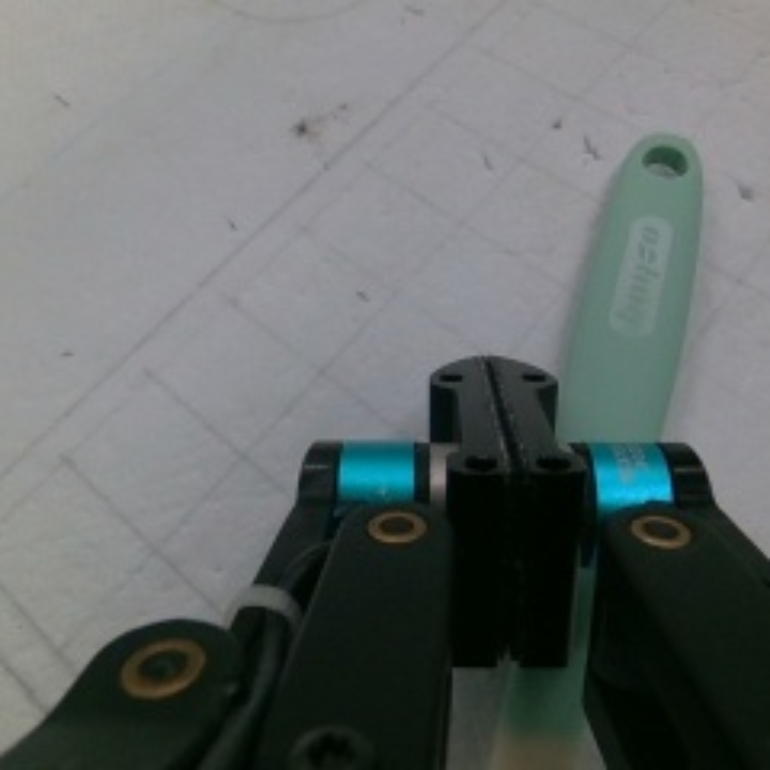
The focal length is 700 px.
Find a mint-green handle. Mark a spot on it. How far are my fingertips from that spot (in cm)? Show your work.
Where the fingertips would meet: at (480, 431), depth: about 11.4 cm
Mint-green handle: at (620, 364), depth: about 11.1 cm
Ahead = object depth - fingertip depth = 11.1 - 11.4 = -0.3 cm
Right of the fingertips: about 2.2 cm
Down from the fingertips: about -1.1 cm
Straight-line distance = sqrt(ahead^2 + right^2 + down^2) = sqrt((-0.3)^2 + 2.2^2 + (-1.1)^2) = 2.5 cm
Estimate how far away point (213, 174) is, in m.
0.142
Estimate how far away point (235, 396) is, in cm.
12.0
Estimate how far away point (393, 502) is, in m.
0.079
